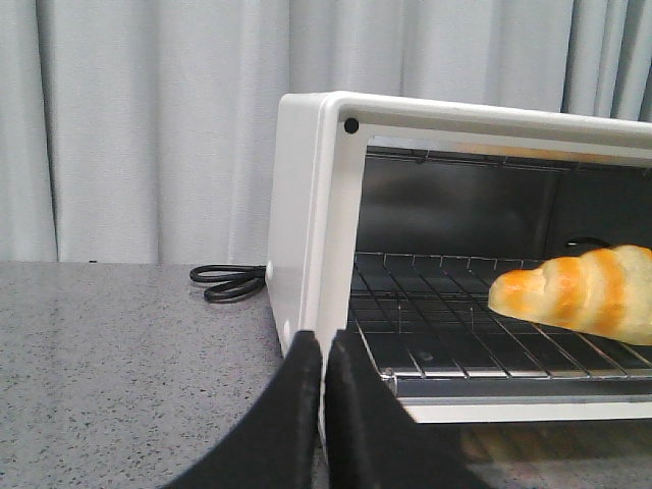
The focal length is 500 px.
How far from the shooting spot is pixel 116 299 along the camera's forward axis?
1.580 feet

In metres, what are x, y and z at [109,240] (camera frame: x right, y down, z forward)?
(-0.246, 0.019, 0.573)

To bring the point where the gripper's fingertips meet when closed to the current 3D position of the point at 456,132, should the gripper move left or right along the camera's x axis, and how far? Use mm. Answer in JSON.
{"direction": "right", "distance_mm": 70}

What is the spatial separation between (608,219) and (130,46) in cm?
51.3

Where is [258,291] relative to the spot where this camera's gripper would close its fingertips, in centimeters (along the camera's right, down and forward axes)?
(-7.2, 3.8, 41.4)

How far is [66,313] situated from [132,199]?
16.3cm

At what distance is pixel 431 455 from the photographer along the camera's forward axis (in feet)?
0.220

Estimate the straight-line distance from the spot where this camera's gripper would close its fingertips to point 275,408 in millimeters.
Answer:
39

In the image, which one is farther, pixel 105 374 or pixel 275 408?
pixel 105 374

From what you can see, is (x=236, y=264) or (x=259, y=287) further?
(x=236, y=264)

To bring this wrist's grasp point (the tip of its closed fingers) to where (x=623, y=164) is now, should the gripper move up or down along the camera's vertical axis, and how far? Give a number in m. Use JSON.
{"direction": "up", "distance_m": 0.069}

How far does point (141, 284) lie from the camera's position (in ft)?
1.706

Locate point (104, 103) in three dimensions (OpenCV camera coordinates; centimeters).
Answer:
(-23.4, -12.7, 53.4)

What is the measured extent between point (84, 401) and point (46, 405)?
0.83 inches

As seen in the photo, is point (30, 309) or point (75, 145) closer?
point (30, 309)

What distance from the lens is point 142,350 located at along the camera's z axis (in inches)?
15.38

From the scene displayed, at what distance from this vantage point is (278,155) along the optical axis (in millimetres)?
429

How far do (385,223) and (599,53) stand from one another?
40.7 cm

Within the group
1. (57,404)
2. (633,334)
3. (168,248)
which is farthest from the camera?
(168,248)

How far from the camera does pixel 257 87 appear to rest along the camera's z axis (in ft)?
1.836

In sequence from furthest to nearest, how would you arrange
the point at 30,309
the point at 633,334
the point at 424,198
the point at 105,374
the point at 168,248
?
the point at 168,248
the point at 424,198
the point at 30,309
the point at 105,374
the point at 633,334

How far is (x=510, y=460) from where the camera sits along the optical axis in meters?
0.304

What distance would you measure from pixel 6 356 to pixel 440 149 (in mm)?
336

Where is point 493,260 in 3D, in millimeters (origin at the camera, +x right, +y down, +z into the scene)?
(181, 39, 546)

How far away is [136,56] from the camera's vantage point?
0.533 m

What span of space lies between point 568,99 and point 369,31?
30.1cm

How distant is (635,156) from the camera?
11.55 inches
